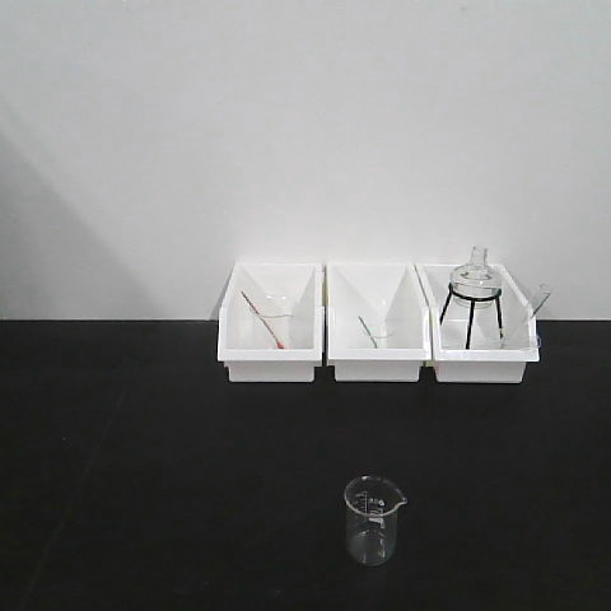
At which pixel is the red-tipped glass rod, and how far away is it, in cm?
(278, 341), 106.3 cm
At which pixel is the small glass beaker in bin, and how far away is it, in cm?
(276, 307), 111.4 cm
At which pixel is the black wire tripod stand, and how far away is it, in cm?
(495, 297), 104.5 cm
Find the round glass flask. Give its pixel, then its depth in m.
(476, 285), 0.967 m
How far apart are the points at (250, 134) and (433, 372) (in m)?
0.48
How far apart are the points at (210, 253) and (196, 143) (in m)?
0.19
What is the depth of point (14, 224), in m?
1.08
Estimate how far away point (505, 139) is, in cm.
102.8
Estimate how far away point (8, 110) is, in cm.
100.1
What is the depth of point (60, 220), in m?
1.08
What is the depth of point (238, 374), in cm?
95.5
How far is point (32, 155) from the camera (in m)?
1.03
